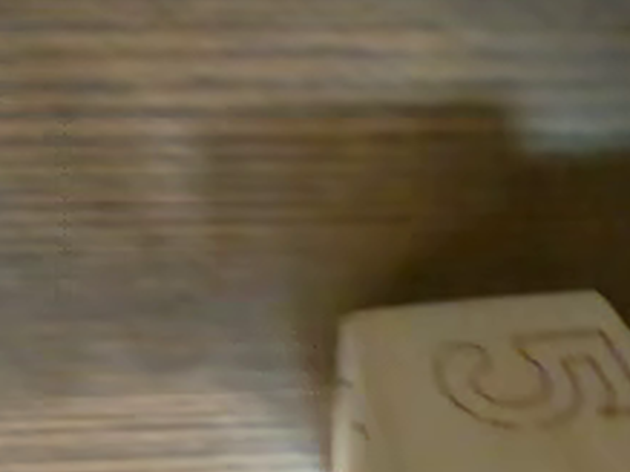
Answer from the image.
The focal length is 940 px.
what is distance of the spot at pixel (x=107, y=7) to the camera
8.1 cm
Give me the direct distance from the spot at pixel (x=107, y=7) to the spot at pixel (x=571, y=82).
4.5 cm
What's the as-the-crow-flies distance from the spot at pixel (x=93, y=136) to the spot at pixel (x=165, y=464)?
4.5 cm
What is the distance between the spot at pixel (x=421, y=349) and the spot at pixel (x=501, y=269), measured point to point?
1.4 cm
